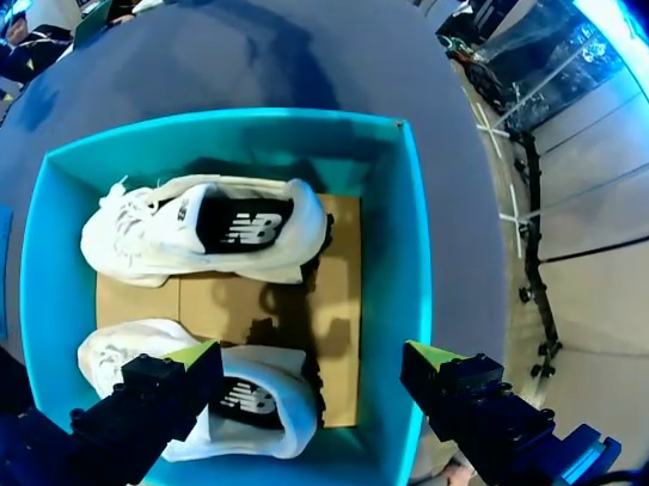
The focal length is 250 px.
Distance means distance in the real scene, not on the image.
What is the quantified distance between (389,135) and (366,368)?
226 mm

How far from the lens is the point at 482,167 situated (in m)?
0.348

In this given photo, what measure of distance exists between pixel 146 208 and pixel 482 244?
16.29 inches

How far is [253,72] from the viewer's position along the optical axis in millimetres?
333

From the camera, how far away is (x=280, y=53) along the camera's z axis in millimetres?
348

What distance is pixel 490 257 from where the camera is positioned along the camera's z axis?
0.318m

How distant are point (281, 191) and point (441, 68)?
0.466 metres

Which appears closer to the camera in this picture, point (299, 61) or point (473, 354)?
point (473, 354)

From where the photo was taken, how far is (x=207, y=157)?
0.677ft

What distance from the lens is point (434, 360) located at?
0.080m

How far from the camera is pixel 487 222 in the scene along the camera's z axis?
12.90 inches

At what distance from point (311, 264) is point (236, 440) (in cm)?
19.8

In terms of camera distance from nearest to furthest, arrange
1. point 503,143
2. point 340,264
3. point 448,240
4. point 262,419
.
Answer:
point 262,419, point 340,264, point 448,240, point 503,143

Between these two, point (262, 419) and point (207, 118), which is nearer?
point (207, 118)

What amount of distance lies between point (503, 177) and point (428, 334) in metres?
1.671

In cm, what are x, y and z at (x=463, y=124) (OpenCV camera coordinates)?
(24.6, -20.9, 36.2)

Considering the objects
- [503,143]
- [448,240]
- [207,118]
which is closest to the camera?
[207,118]

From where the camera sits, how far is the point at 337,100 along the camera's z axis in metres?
0.335

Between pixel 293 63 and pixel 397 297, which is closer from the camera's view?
pixel 397 297

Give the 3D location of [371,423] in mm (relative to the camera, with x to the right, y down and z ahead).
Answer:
(49, 178, 202)

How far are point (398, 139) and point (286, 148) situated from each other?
9.3 cm

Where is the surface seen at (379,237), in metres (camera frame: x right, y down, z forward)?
(0.051, -0.006, 0.233)

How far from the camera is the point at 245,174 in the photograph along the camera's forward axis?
24.7 centimetres
